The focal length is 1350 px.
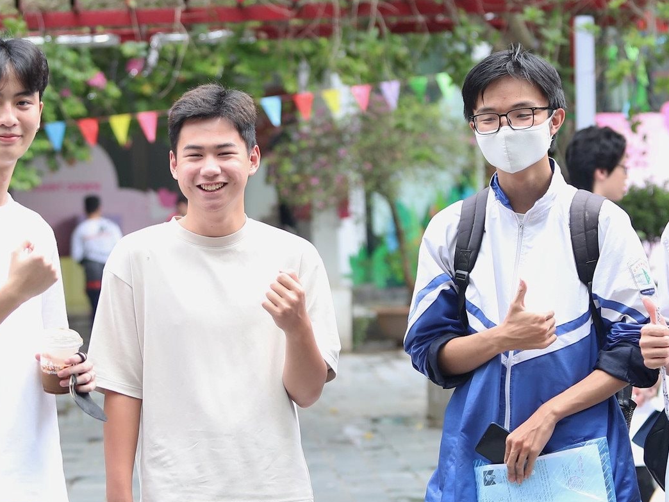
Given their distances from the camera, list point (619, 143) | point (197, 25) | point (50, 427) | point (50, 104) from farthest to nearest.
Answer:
point (50, 104) → point (197, 25) → point (619, 143) → point (50, 427)

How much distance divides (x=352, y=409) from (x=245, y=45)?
3.50m

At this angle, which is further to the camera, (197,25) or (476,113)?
(197,25)

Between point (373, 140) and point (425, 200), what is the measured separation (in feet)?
11.9

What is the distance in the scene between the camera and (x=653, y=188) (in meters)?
9.43

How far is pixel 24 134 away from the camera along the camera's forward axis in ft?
10.7

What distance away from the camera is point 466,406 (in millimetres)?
3303

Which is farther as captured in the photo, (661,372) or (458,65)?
(458,65)

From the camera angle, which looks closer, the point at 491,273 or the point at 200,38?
the point at 491,273

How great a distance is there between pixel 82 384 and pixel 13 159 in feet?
1.85

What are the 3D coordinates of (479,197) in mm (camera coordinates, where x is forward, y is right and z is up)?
(3442, 368, 135)

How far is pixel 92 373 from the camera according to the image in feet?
10.5

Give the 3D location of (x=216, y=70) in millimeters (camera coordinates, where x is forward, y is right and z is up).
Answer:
(12944, -1120, 1716)

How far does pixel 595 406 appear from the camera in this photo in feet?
10.7

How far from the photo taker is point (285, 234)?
332cm

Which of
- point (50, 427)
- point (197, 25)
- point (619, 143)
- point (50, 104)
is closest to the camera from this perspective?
point (50, 427)

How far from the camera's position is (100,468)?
9.10 metres

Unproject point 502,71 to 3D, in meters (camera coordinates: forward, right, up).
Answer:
(3.34, 0.42, 0.44)

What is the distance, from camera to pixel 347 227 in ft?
62.5

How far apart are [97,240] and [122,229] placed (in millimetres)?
2962

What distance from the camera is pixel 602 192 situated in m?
5.48

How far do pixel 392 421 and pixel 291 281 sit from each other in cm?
824

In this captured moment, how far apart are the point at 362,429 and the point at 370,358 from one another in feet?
18.4
